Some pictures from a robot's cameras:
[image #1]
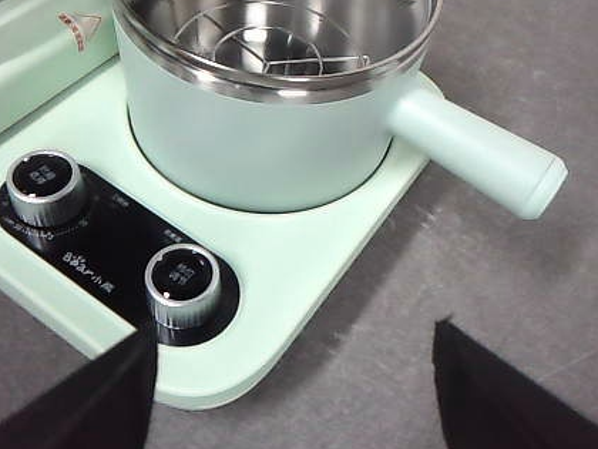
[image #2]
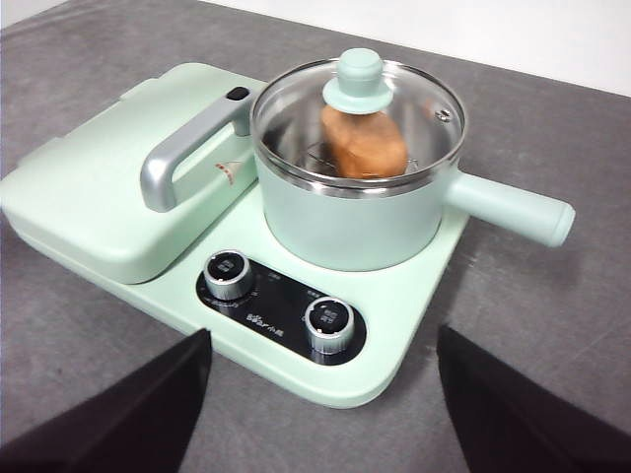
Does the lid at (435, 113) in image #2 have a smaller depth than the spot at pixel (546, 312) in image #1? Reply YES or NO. YES
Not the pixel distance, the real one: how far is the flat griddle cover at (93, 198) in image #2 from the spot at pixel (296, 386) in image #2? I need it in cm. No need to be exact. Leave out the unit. 22
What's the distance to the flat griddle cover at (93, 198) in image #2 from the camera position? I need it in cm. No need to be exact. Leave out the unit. 35
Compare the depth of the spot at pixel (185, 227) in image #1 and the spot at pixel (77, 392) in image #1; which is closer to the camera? spot at pixel (77, 392) in image #1
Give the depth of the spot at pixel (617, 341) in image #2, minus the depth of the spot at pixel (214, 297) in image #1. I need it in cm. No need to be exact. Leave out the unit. 7
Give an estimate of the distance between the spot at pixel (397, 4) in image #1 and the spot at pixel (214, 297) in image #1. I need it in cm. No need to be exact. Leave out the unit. 16
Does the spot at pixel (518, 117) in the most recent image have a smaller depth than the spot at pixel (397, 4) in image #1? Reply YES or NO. NO
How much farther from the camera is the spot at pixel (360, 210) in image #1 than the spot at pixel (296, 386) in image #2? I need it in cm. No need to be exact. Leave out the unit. 5
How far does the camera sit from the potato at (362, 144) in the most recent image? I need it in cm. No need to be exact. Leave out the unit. 32
